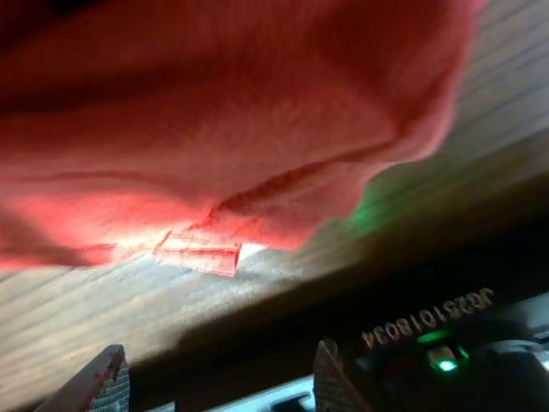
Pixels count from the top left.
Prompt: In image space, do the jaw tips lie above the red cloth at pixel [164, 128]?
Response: No.

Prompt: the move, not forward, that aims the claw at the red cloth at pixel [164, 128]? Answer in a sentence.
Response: The lateral and vertical move bringing the gripper in line with the red cloth at pixel [164, 128] is 1 cm left and 5 cm up.

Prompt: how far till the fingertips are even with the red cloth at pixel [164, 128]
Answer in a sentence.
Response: Along the gripper's pointing direction, the red cloth at pixel [164, 128] lies ahead of the fingertips by 2 cm.

